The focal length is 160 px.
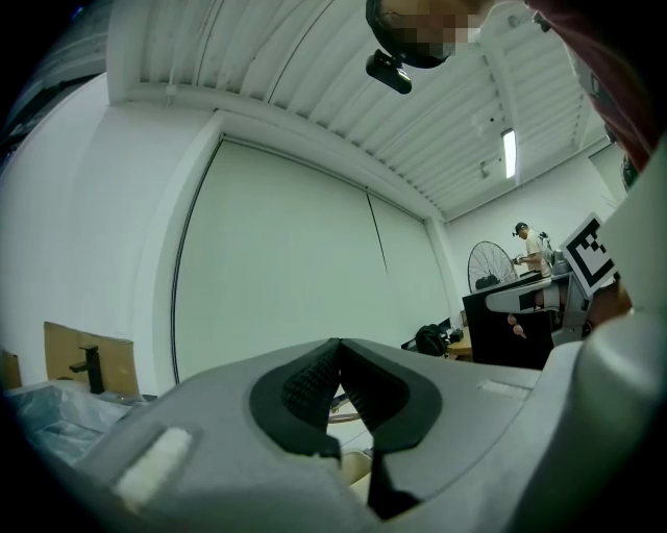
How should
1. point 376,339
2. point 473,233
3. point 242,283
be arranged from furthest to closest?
point 473,233 → point 376,339 → point 242,283

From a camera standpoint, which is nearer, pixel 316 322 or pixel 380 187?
pixel 316 322

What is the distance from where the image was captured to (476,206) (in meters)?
2.753

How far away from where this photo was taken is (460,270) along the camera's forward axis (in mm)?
3044

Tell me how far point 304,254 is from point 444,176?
2765 millimetres

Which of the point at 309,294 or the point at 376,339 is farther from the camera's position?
the point at 376,339

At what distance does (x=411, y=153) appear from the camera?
1769 millimetres

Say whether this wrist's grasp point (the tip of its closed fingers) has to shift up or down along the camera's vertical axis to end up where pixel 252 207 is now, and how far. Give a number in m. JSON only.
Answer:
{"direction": "up", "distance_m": 0.446}

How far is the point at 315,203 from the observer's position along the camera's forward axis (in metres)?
1.340

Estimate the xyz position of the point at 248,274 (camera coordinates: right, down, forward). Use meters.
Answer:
(-0.507, 0.061, 0.848)

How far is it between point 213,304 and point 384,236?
1748 millimetres

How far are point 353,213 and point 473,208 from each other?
10.937 ft

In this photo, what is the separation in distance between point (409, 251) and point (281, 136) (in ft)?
6.679

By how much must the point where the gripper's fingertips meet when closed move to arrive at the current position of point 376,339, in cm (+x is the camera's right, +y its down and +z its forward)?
(34.5, 59.6, 112.7)

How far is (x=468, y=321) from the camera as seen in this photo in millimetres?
535

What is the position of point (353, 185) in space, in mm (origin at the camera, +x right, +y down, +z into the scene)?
(228, -969, 1816)

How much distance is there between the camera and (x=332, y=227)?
1.368 m

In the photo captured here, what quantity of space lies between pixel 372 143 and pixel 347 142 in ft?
1.077

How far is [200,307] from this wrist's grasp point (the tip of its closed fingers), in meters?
0.896

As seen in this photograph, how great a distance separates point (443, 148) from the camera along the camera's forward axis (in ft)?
5.400

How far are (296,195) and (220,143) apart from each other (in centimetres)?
83.7

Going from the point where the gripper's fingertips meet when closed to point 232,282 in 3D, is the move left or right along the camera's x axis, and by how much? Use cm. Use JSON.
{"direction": "left", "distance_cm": 57.9}

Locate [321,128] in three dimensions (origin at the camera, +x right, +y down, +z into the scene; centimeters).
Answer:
(-14.6, -143.4, 135.0)

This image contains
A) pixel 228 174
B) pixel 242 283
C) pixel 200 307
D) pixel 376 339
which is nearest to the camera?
pixel 200 307

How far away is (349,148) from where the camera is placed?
1.562 m

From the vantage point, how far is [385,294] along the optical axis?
1486 millimetres

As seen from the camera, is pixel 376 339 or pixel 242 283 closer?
pixel 242 283
